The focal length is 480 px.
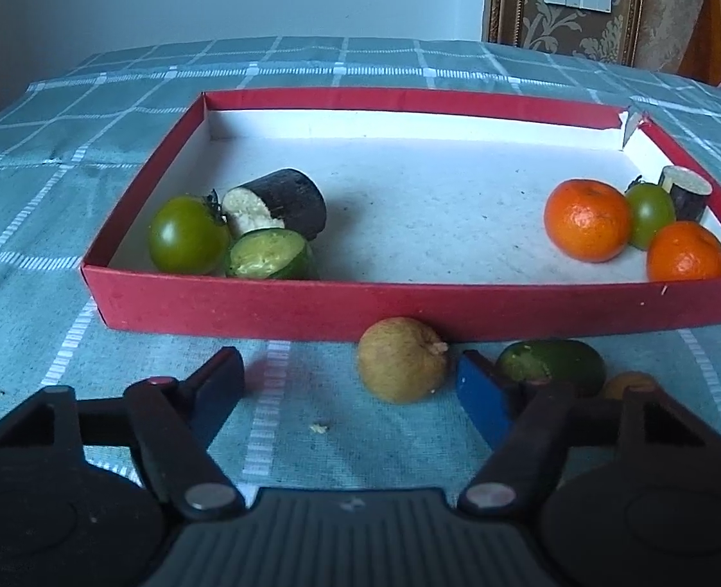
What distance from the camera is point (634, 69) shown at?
0.55 meters

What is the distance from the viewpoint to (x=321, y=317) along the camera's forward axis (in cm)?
16.3

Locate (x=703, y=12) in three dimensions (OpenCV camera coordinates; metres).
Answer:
(0.833, -0.639, 0.774)

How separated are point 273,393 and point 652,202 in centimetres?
19.9

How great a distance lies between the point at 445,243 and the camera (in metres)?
0.22

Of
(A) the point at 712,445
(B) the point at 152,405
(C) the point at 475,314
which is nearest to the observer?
(A) the point at 712,445

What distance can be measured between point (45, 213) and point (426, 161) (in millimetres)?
235

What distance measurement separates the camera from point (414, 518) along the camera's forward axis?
0.06 m

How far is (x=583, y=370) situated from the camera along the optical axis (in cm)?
13.9

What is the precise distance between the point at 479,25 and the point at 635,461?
851 millimetres

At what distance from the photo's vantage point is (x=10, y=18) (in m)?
0.56

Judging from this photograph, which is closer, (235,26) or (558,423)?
(558,423)

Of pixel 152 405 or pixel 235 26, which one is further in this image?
pixel 235 26

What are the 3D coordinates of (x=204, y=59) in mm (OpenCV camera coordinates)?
(-183, -269, 489)

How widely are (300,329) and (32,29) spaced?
824 mm

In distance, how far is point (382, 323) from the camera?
0.15 metres

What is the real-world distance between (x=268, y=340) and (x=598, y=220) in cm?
15.2

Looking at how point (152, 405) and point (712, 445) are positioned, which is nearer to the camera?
point (712, 445)

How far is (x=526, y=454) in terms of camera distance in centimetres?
7.4

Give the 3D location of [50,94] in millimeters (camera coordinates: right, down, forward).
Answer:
(-346, -211, 416)

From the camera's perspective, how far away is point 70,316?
0.595 ft

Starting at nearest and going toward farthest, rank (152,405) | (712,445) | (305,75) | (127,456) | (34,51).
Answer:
1. (712,445)
2. (152,405)
3. (127,456)
4. (305,75)
5. (34,51)

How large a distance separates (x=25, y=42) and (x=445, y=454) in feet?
2.94
